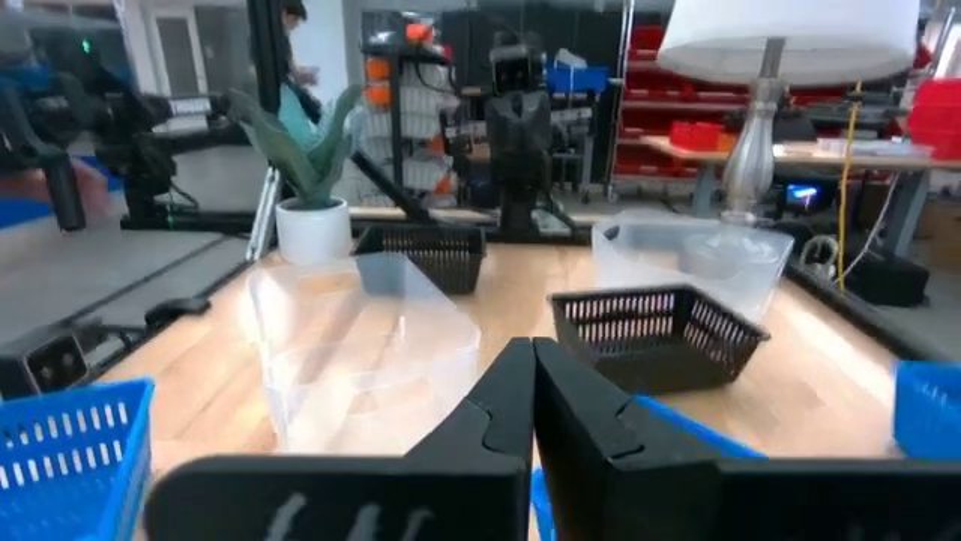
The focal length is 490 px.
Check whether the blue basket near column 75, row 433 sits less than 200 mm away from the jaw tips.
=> No
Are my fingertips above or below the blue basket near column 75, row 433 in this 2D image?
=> Above
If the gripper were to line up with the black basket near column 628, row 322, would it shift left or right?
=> right
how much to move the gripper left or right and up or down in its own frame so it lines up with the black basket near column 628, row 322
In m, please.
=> right by 0.131; down by 0.155
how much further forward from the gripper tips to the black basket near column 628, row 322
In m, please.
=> 0.331
